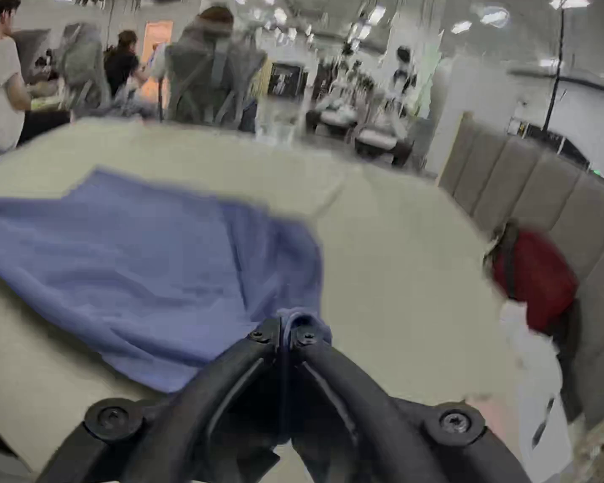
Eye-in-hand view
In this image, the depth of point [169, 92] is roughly 40 in.
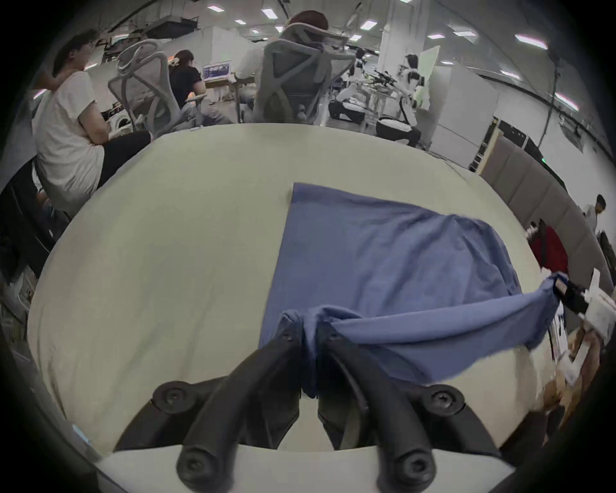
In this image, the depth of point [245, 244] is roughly 11 in.
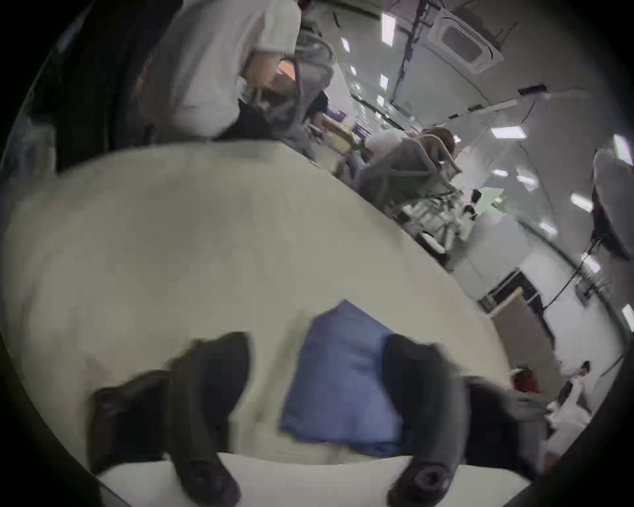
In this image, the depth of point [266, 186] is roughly 18 in.
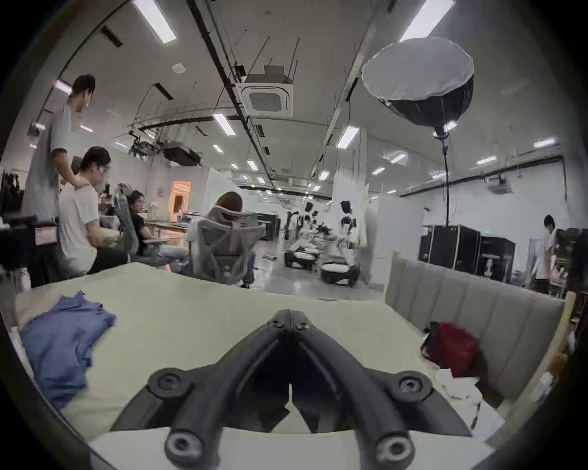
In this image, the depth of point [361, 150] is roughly 228 in.
